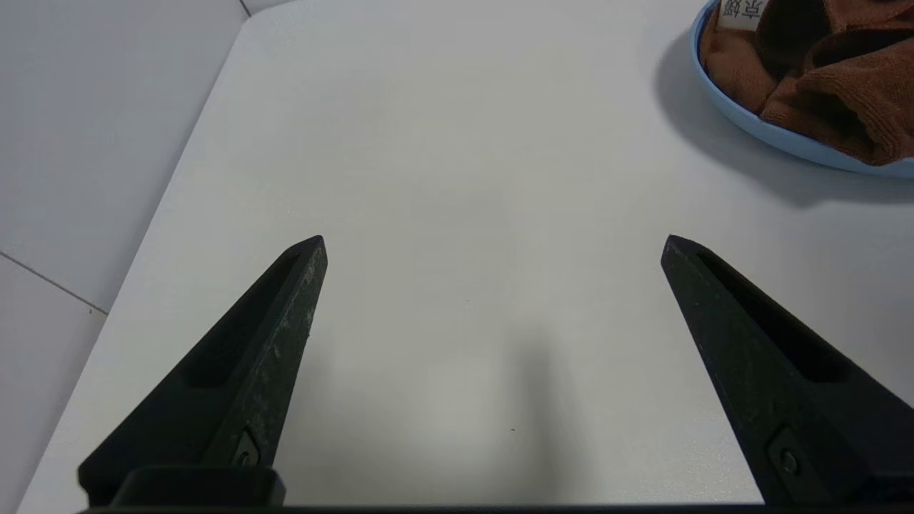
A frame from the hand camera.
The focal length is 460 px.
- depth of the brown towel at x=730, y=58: 260 millimeters
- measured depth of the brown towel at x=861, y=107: 188 millimeters
